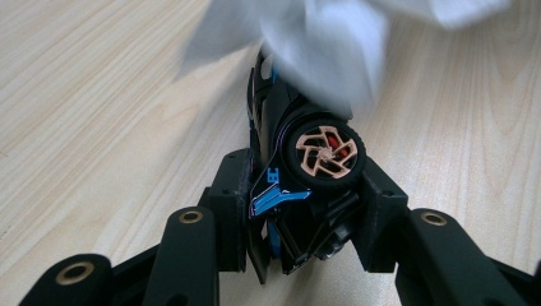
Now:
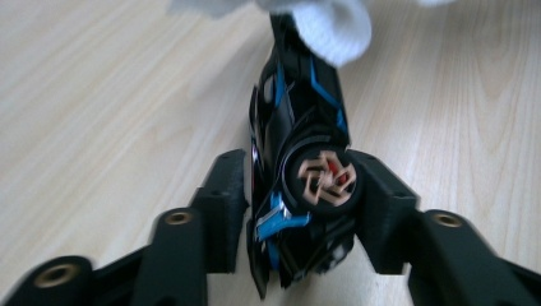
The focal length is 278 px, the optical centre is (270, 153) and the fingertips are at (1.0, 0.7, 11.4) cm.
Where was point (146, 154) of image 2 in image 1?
[152, 130]
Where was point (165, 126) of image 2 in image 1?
[172, 104]
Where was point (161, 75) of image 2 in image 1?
[169, 55]
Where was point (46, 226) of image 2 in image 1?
[53, 196]
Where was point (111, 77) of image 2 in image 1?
[121, 56]
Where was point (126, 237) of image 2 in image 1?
[131, 209]
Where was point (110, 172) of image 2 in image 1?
[117, 146]
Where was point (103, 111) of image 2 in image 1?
[112, 89]
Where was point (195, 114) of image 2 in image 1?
[202, 92]
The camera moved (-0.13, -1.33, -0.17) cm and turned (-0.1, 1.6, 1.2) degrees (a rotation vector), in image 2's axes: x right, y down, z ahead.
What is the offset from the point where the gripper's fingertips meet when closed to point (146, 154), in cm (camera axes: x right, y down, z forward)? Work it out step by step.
Same point in image 1: (152, 130)
Lens distortion: small
With the camera's turn undone = (152, 130) rotated by (0.1, -1.6, -1.2) degrees = (142, 132)
Parallax in y = 132 - 154 = -22 px
Pixels from centre = 132 - 153 = -21 px
Depth = (focal length * move down - pixels from centre * move ahead) / parallax = (278 * (-1.33) - (-21) * (-0.17)) / (-22) = (-369.74 - 3.57) / (-22) = -373.31 / (-22) = 17.0 cm
Right of the camera = (x - centre x) * depth / focal length = (146 - 270) * 17.0 / 278 = -7.6 cm
Down from the camera = (y - centre y) * depth / focal length = (154 - 153) * 17.0 / 278 = 0.1 cm
Offset = (right, down, depth) - fingertips = (-7.6, 0.1, 17.0) - (1.0, 0.7, 11.4) = (-8.6, -0.6, 5.6) cm
Would the fingertips close on that exact spot? no
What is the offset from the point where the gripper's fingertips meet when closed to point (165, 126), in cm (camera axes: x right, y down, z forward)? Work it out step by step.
Same point in image 1: (172, 104)
Lens distortion: small
With the camera's turn undone = (172, 104) rotated by (0.1, -1.6, -1.2) degrees = (162, 105)
Parallax in y = 105 - 126 = -21 px
Pixels from centre = 105 - 153 = -48 px
Depth = (focal length * move down - pixels from centre * move ahead) / parallax = (278 * (-1.33) - (-48) * (-0.17)) / (-21) = (-369.74 - 8.16) / (-21) = -377.9 / (-21) = 18.0 cm
Right of the camera = (x - centre x) * depth / focal length = (165 - 270) * 18.0 / 278 = -6.8 cm
Down from the camera = (y - centre y) * depth / focal length = (126 - 153) * 18.0 / 278 = -1.7 cm
Offset = (right, down, depth) - fingertips = (-6.8, -1.7, 18.0) - (1.0, 0.7, 11.4) = (-7.8, -2.4, 6.6) cm
Would the fingertips close on that exact spot? no
